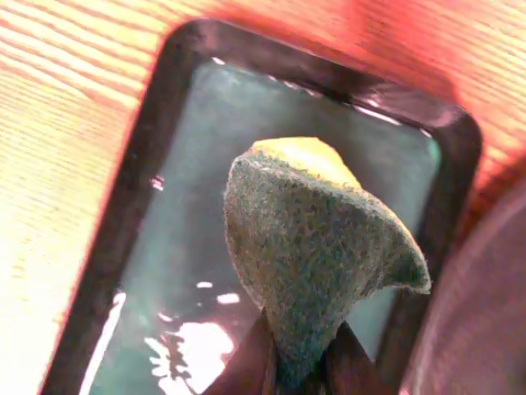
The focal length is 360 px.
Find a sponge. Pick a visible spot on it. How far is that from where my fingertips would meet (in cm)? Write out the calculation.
Where the fingertips would meet: pixel (296, 324), depth ~ 9.5 cm
Sponge: pixel (322, 246), depth ~ 7.3 cm
Forward = object depth - fingertip depth = 7.3 - 9.5 = -2.2 cm
Right of the fingertips ~ 0.6 cm
Down from the fingertips ~ -2.4 cm
Distance = sqrt(forward**2 + right**2 + down**2) = sqrt((-2.2)**2 + 0.6**2 + (-2.4)**2) = 3.3 cm
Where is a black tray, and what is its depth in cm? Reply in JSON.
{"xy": [410, 151], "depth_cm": 23.5}
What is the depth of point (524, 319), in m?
0.23
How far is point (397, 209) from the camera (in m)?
0.23
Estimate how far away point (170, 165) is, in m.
0.23
